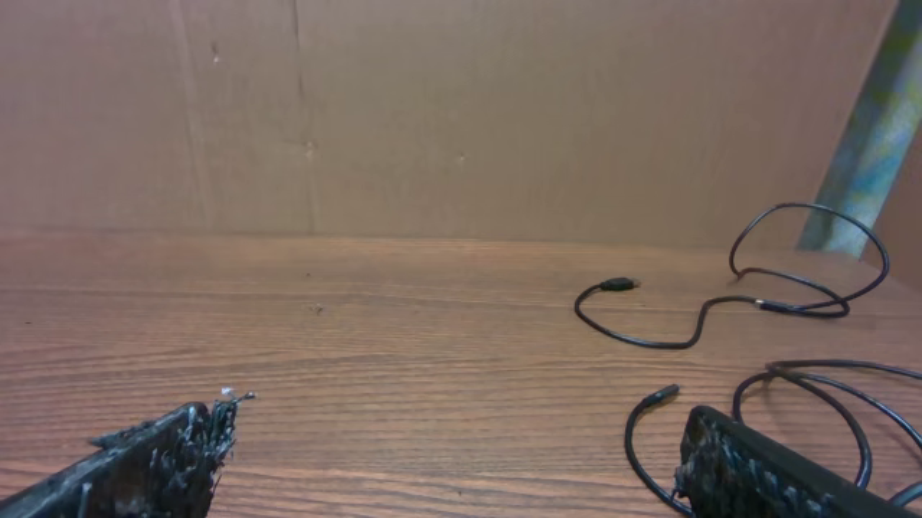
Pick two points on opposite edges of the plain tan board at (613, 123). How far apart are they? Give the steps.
Physical size: about 64.9 cm
Edges: (311, 123), (843, 123)
Size in pixels = 843 - 311 = 532 px
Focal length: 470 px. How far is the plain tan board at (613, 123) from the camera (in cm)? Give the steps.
Distance = focal length * physical size / size in pixels = 470 * 64.9 / 532 = 57.3 cm
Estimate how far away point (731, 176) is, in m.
0.594
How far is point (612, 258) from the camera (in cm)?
59.4
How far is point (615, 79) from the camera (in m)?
0.548
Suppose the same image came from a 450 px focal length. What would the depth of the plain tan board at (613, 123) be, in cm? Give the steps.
Distance = focal length * physical size / size in pixels = 450 * 64.9 / 532 = 54.9 cm
